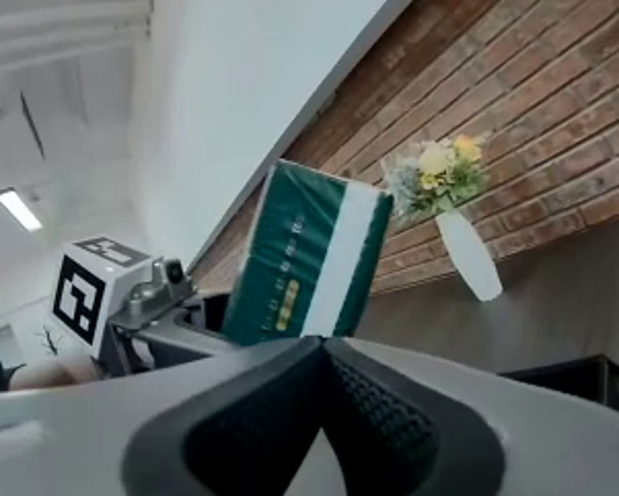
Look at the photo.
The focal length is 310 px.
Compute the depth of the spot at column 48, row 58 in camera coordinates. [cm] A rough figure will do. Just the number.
137
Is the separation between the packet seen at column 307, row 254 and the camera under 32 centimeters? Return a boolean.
true
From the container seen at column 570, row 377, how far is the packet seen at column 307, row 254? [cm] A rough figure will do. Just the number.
25
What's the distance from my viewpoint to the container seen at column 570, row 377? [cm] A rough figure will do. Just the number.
21
